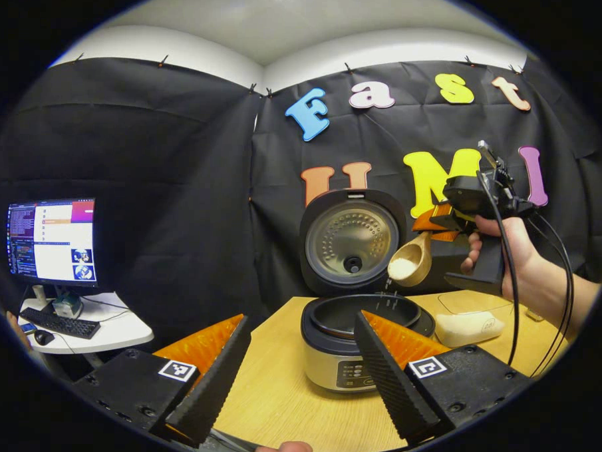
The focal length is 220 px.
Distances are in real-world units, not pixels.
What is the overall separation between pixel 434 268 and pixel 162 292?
1.095 m

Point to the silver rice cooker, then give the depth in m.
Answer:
[346,345], 0.235 m

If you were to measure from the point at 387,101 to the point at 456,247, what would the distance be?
768 millimetres

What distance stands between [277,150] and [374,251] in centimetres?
83.0

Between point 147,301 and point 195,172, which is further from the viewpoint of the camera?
point 195,172

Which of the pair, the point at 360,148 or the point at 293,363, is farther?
the point at 360,148

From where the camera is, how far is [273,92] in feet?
3.662

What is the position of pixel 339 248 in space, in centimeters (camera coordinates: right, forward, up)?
(8.0, 42.9, -5.3)

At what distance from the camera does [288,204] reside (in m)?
0.924

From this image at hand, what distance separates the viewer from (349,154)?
2.768ft

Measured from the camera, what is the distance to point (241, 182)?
1.019 metres

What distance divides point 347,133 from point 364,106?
189 mm

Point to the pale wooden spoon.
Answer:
[410, 260]

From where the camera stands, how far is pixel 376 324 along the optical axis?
0.121 meters

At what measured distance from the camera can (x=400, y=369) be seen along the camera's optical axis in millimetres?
64

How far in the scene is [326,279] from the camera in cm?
43.2

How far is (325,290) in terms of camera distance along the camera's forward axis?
0.438 metres

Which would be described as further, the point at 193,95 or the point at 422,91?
the point at 193,95

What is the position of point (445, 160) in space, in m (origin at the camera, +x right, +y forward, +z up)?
(0.543, 0.622, 0.282)
